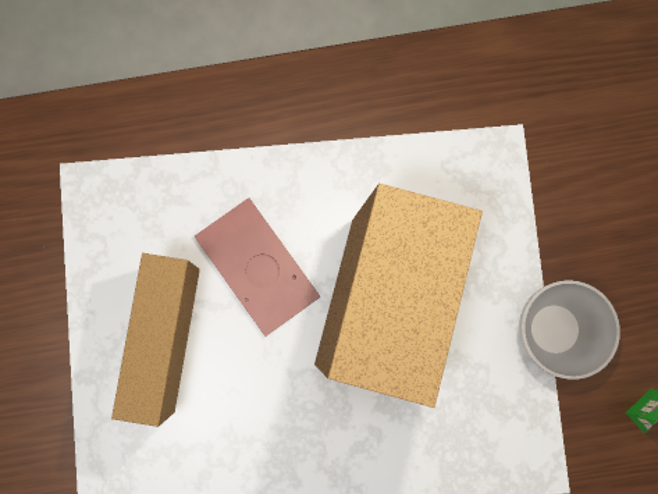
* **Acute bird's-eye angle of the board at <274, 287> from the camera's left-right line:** 54°
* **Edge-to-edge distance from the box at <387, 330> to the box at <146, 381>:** 15.0cm
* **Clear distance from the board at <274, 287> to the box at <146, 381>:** 1.7cm
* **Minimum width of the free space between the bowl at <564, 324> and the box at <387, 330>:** 11.2cm
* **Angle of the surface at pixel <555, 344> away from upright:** 90°
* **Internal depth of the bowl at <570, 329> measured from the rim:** 5.0cm
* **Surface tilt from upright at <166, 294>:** 90°
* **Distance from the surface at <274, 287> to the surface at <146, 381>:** 20.2cm
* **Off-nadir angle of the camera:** 7°
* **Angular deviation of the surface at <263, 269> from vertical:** 90°
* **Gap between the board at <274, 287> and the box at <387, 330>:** 1.3cm
